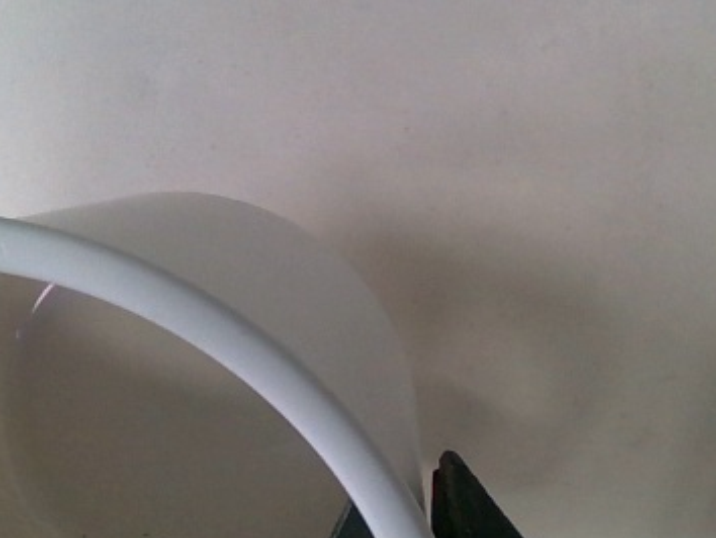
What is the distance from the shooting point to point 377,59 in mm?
168

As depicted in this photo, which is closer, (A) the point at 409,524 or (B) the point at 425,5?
(A) the point at 409,524

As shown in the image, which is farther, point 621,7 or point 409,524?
point 621,7

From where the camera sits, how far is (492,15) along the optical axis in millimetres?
165

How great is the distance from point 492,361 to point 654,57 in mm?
70

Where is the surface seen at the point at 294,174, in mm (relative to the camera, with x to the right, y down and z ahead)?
(-13, -20, 170)

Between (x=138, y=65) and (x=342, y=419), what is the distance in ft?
0.415

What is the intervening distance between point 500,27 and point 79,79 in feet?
0.292

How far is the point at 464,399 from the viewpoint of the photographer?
170mm

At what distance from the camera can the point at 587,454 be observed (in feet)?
0.554

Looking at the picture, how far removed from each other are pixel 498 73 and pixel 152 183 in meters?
0.076

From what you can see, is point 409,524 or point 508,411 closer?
point 409,524

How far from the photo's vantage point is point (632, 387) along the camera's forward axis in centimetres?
16.8

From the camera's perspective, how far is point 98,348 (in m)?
0.165

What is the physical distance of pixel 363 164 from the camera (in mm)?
169

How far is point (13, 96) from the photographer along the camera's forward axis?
0.570 feet

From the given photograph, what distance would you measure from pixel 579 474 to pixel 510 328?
1.36 inches

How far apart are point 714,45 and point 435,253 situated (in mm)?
69

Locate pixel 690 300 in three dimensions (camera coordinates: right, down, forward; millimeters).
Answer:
(68, 7, 166)

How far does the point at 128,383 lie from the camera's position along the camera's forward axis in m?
0.165

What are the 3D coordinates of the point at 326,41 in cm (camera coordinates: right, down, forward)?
(-0.7, -4.7, 16.8)
